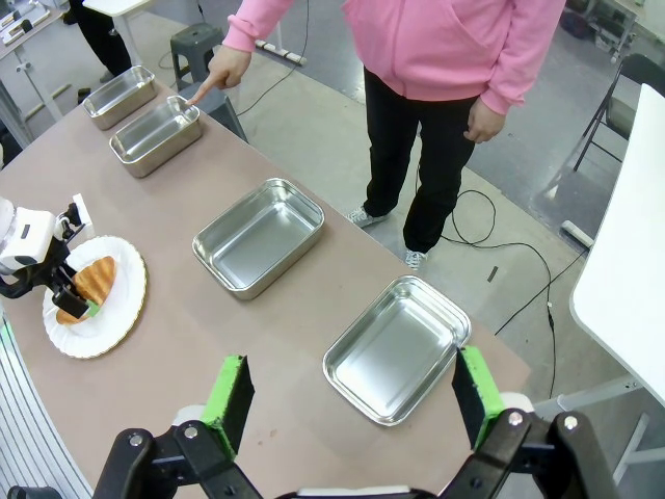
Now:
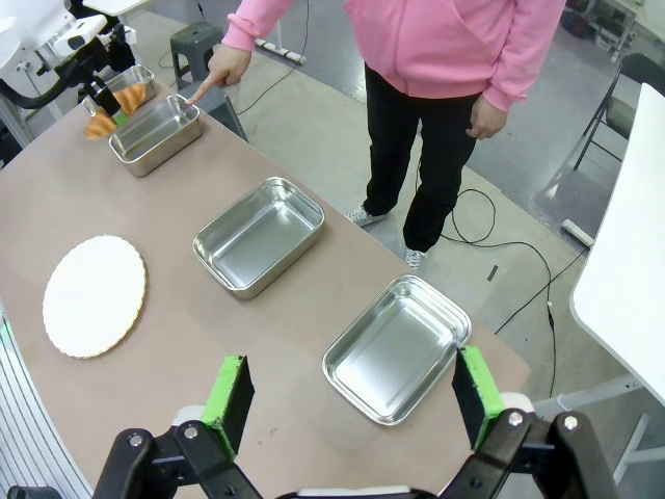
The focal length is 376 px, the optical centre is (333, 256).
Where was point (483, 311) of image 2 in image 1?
[483, 312]
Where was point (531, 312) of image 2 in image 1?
[531, 313]
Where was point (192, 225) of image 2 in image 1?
[193, 226]
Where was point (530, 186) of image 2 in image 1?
[530, 187]
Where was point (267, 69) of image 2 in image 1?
[267, 70]
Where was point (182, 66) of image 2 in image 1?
[182, 66]
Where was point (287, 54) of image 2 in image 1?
[287, 55]
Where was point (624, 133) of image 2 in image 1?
[624, 134]
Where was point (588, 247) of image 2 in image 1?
[588, 248]
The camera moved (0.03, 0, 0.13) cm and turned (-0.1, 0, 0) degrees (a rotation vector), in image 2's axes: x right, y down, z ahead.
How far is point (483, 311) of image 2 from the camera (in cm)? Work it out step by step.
Same point in image 1: (483, 312)
Lens distortion: too large to triangulate
Depth by eye ≈ 141.5 cm
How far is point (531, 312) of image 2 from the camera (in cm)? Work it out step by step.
Same point in image 1: (531, 313)
Lens distortion: too large to triangulate
Depth by eye ≈ 139.8 cm
